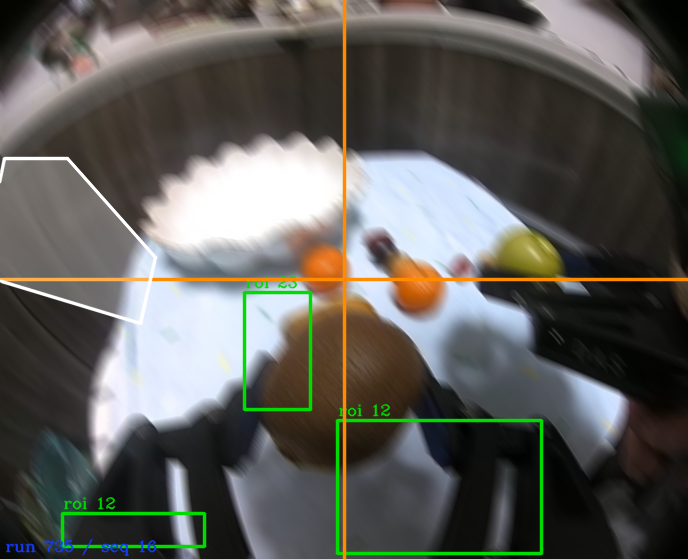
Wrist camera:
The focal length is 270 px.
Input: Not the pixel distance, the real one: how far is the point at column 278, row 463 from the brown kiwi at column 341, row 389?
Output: 5.1 in
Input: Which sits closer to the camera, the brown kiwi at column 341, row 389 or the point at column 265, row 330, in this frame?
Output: the brown kiwi at column 341, row 389
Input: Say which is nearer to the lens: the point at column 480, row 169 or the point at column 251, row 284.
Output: the point at column 251, row 284
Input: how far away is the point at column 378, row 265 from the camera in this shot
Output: 10.7 in
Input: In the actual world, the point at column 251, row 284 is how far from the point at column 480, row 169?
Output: 19.8 in
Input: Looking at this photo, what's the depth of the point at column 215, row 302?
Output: 9.8 in
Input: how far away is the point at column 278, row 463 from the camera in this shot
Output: 6.0 in
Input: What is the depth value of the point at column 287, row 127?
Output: 24.6 in
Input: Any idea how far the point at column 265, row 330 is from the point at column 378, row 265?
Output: 5.1 in
